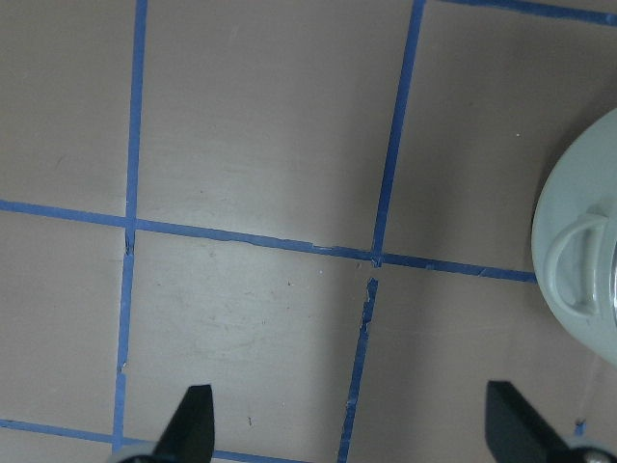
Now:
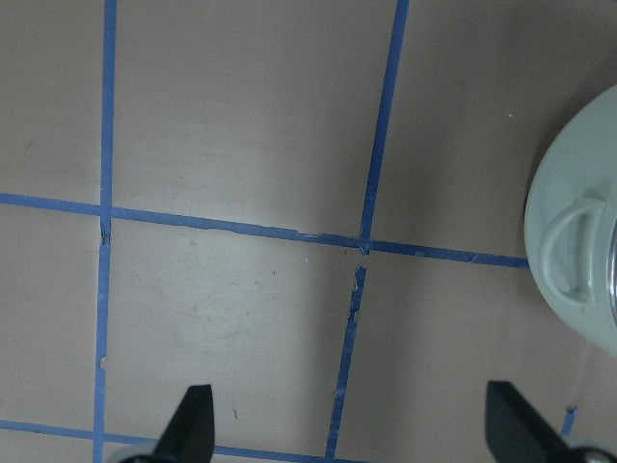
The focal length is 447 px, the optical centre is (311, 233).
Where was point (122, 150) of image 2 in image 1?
[148, 166]
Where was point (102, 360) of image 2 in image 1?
[123, 365]
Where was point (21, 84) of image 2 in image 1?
[55, 103]
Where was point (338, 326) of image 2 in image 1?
[351, 336]
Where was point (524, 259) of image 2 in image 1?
[532, 273]
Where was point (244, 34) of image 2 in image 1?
[264, 57]
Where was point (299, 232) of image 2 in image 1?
[313, 245]
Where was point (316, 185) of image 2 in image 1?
[331, 200]
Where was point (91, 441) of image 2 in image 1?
[110, 445]
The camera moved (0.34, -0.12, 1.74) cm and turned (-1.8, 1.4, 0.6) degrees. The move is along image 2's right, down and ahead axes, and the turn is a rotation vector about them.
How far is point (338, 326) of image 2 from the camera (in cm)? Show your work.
Same point in image 1: (351, 336)
Lens distortion: small
Without the rotation = (351, 336) rotated by (1.8, -1.4, -0.6) degrees = (341, 321)
Shift in y = 321 − 326 = -5 px, too small to triangulate
Depth ≈ 43.3 cm
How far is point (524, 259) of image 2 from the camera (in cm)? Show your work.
Same point in image 1: (532, 273)
Lens distortion: small
Without the rotation = (532, 273) rotated by (1.8, -1.4, -0.6) degrees = (518, 256)
Shift in x = 518 − 524 = -6 px, too small to triangulate
Depth ≈ 41.9 cm
